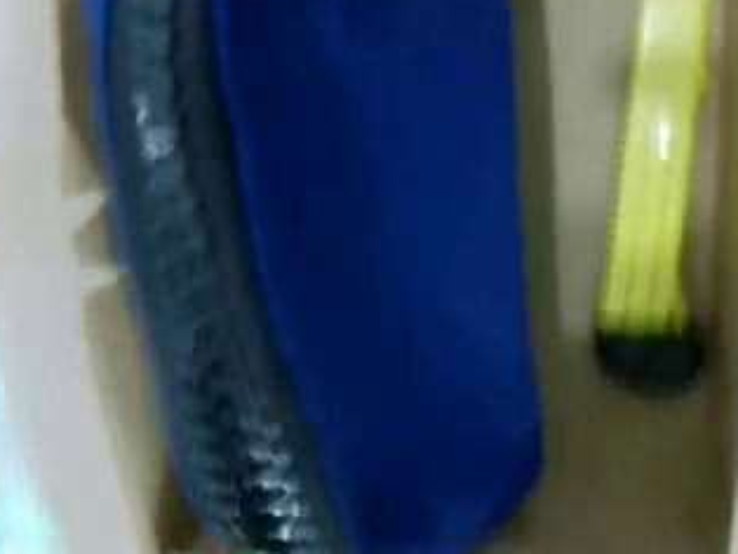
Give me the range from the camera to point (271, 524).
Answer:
About 19 centimetres
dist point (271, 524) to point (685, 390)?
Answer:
About 16 centimetres
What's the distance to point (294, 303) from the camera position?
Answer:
About 18 centimetres
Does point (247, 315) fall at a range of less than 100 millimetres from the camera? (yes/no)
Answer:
No
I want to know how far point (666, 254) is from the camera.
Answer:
About 26 centimetres
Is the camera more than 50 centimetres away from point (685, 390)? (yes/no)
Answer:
No
